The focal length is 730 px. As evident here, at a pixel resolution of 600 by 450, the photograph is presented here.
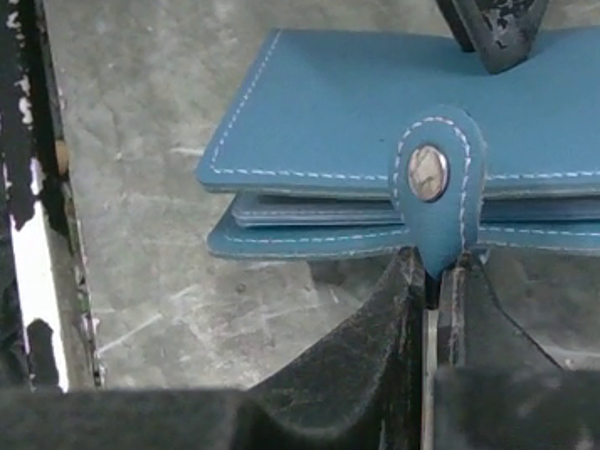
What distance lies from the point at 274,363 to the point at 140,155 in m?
0.073

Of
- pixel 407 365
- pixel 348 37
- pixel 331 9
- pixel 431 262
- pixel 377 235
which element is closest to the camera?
pixel 407 365

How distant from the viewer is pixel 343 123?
167 mm

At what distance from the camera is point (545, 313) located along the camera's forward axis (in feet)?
0.587

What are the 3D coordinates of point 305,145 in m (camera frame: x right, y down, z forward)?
(0.002, -0.017, 0.163)

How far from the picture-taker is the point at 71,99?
0.769 ft

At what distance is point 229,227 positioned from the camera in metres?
0.172

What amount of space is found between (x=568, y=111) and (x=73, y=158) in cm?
14.3

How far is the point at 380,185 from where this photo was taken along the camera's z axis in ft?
0.494

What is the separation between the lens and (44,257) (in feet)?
0.727

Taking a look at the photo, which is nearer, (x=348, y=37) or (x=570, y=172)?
(x=570, y=172)

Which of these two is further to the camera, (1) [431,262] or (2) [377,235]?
(2) [377,235]

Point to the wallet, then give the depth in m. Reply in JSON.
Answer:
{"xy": [316, 106], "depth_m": 0.174}

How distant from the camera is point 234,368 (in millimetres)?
198

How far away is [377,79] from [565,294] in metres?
0.072

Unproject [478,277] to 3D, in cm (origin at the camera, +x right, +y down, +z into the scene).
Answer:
(3.1, 0.9, 12.6)

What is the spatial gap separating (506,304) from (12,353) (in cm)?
13.1

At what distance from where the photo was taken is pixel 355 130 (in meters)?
0.165
